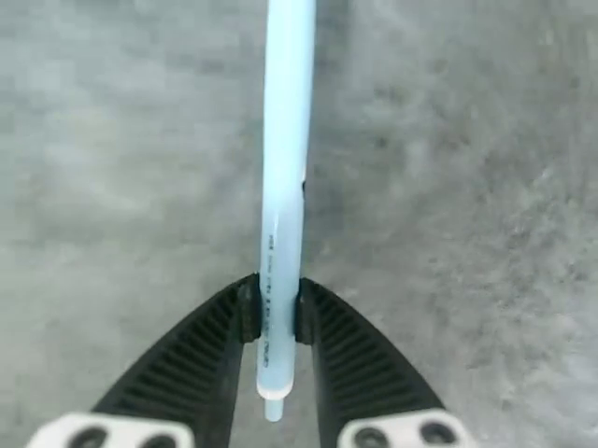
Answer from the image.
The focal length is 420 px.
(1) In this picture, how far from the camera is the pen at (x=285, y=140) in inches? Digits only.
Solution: 4.4
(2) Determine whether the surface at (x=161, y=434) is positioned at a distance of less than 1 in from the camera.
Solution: No.
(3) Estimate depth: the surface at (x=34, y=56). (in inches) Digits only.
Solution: 4.8
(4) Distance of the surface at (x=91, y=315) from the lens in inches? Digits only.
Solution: 6.0
